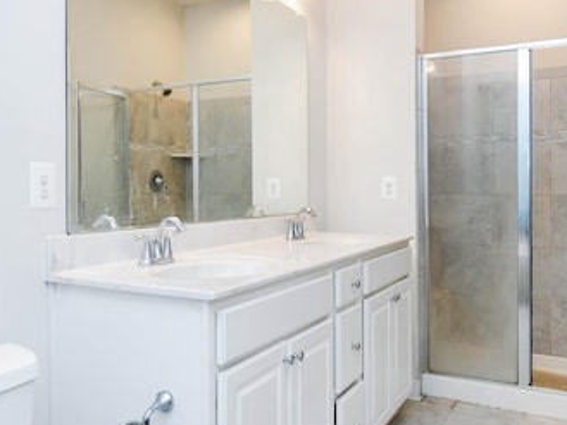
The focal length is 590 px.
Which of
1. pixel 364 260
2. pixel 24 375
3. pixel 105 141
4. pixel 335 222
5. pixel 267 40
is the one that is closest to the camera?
pixel 24 375

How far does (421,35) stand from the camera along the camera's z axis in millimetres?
3023

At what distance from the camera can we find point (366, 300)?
2.09 meters

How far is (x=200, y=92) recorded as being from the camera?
2.15m

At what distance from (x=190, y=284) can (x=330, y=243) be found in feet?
3.56

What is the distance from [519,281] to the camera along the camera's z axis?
9.24ft

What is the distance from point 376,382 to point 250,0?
1566mm

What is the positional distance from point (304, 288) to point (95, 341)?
57 centimetres

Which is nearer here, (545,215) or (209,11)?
(209,11)

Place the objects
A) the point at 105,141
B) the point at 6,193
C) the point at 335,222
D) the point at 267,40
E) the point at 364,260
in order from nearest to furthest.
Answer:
1. the point at 6,193
2. the point at 105,141
3. the point at 364,260
4. the point at 267,40
5. the point at 335,222

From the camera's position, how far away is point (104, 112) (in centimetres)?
171

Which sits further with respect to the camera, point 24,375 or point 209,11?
point 209,11

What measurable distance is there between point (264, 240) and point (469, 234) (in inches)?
44.4

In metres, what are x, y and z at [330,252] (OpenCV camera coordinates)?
(0.16, 0.14, 1.97)

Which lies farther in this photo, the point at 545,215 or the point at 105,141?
the point at 545,215

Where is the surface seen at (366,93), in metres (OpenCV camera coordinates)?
(0.41, -0.59, 3.03)

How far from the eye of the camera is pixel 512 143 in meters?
2.85

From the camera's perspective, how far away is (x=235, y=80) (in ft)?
7.54

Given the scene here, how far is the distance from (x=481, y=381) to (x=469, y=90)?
1.43 m

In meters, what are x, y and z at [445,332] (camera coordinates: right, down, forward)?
(0.83, 0.62, 2.99)

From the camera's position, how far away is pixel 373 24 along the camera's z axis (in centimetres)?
302

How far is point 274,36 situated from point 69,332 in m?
1.65

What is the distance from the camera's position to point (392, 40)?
2.97 m
